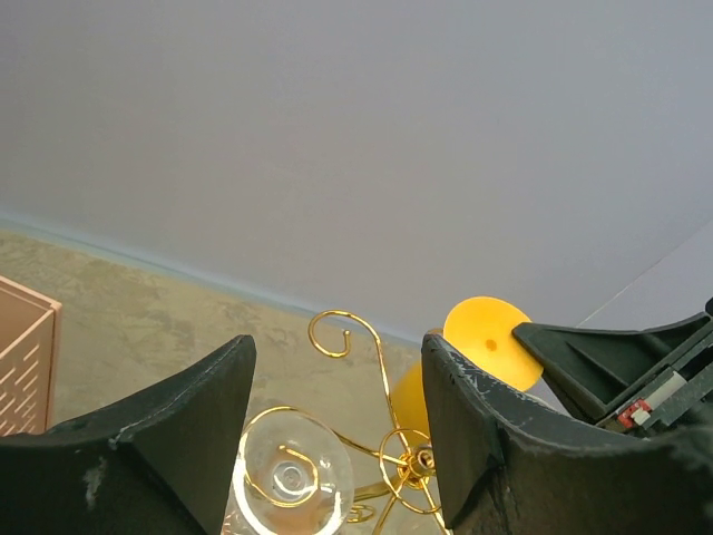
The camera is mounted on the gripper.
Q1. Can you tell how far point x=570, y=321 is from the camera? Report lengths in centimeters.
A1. Approximately 88.9 centimeters

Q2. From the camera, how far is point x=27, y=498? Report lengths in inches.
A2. Approximately 2.0 inches

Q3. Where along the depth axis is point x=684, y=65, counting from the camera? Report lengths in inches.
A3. Approximately 21.6 inches

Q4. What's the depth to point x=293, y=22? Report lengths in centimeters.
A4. Approximately 49.3 centimeters

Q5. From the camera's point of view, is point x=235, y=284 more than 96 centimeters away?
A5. No

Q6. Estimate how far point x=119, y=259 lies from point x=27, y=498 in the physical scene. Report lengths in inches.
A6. Approximately 28.2 inches

